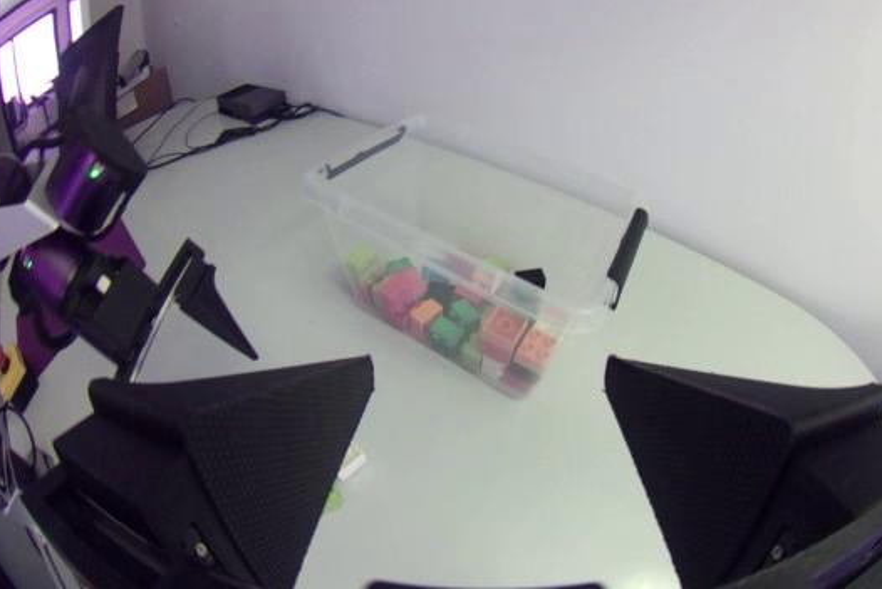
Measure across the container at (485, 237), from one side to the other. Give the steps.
True size ≈ 22.5 cm
Opposite edges: (417, 339), (502, 146)
Size in pixels = sqrt((502 - 417)^2 + (339 - 146)^2) = 211 px
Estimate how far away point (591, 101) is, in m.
0.56
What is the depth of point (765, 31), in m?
0.35
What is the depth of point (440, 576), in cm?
23.7
